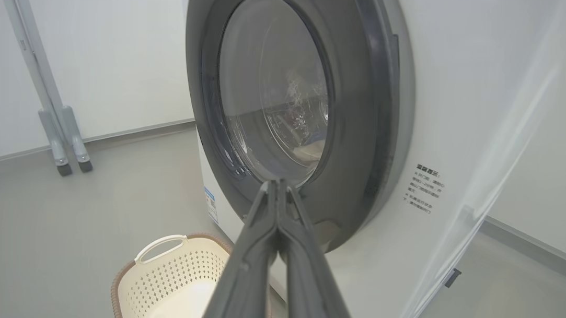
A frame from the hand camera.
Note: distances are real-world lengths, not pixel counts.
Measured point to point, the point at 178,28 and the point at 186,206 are 869 mm apart.
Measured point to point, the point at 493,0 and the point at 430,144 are 107 mm apart.
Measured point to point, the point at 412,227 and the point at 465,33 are 168 mm apart.
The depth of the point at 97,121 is 1175 mm.
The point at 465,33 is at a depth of 177 mm.
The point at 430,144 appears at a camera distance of 215 mm.
